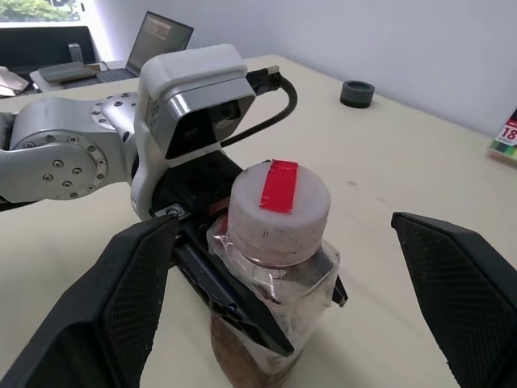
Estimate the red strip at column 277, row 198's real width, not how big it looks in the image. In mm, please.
12 mm
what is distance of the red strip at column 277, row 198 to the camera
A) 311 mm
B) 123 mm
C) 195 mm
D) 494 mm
B
